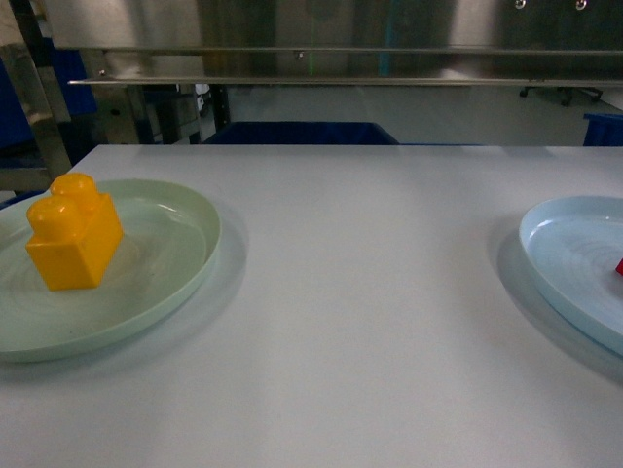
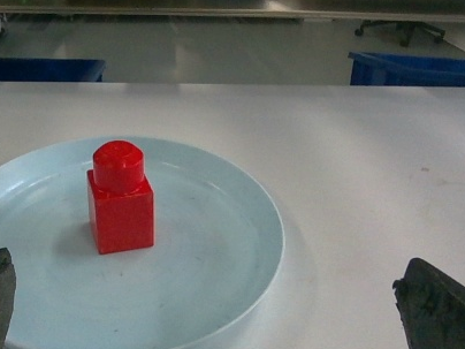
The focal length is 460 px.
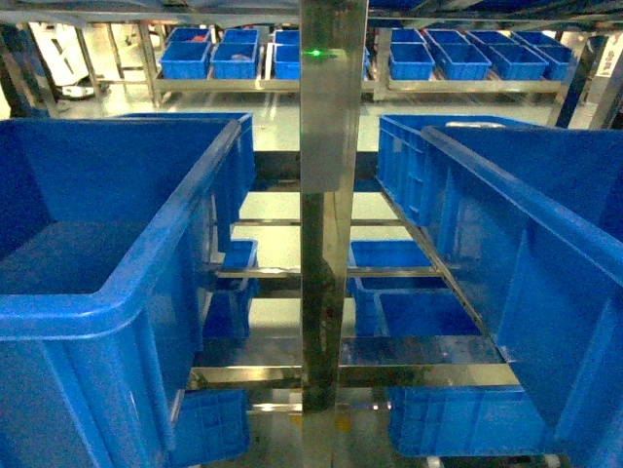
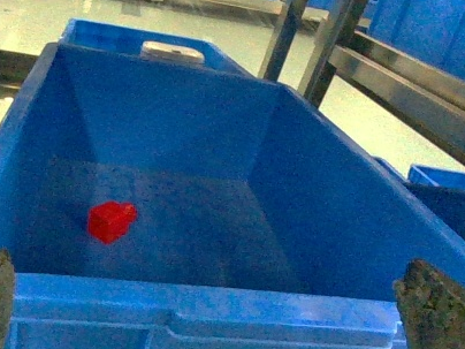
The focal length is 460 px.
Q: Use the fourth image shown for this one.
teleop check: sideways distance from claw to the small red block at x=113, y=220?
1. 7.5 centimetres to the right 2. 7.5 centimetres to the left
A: 2
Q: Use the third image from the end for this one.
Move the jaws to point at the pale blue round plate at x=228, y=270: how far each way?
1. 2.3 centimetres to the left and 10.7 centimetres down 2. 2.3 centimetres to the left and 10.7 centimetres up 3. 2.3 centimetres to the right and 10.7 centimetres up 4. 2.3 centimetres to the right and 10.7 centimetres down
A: 4
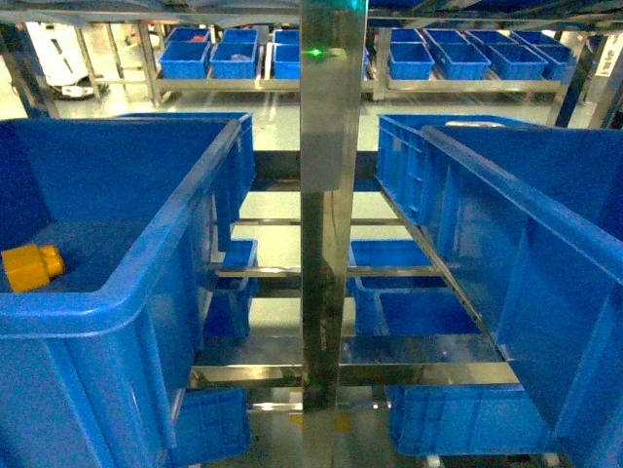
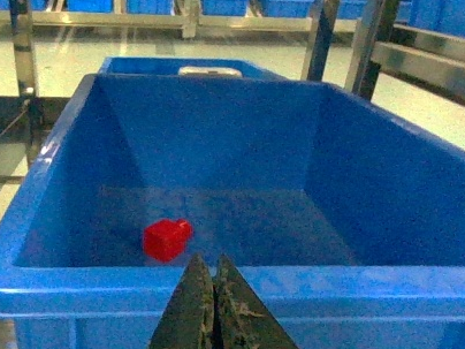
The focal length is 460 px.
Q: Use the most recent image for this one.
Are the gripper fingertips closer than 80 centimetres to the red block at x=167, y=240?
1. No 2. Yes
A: 2
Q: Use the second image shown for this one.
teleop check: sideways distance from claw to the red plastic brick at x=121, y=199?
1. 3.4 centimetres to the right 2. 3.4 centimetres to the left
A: 2
